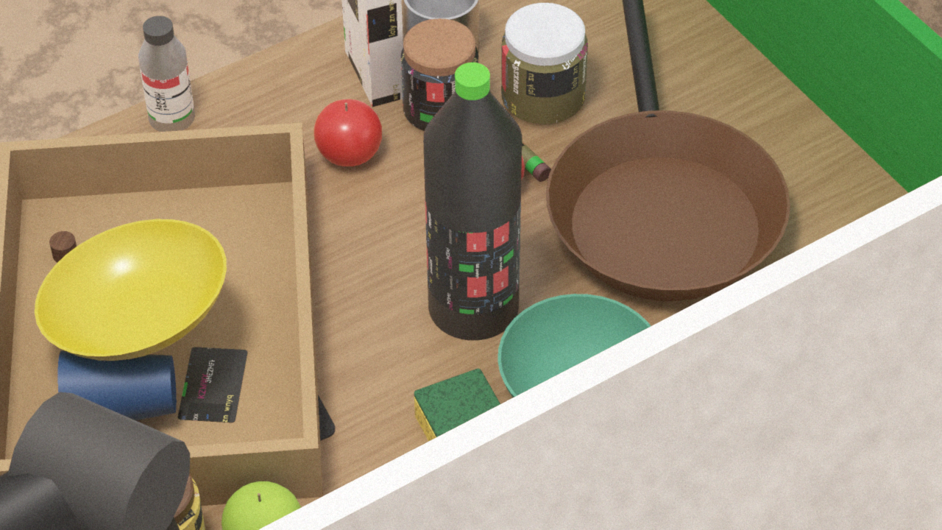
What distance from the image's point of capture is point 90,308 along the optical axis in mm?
2027

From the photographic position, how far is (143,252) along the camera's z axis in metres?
2.054

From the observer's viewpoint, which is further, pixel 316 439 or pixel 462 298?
pixel 462 298

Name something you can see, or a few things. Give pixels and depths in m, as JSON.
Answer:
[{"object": "bottle", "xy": [472, 210], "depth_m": 1.929}, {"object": "cylinder", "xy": [62, 244], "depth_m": 2.120}]

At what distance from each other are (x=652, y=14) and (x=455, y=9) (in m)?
0.217

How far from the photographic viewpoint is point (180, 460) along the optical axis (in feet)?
5.065

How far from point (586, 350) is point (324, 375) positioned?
0.248 meters

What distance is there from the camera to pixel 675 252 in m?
2.136

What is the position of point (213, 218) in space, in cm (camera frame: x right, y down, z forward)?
(-25.9, -4.7, 217.0)

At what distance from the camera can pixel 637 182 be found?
2197 millimetres

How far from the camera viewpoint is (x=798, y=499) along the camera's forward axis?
5.540 feet

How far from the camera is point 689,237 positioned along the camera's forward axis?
7.050 ft

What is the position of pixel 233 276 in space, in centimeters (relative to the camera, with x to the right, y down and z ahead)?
(-23.3, 1.1, 212.0)

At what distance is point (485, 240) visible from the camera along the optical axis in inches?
77.22

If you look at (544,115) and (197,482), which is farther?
(544,115)

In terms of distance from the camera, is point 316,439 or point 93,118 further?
point 93,118

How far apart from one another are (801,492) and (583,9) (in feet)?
2.746

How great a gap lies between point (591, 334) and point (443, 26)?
0.377 m
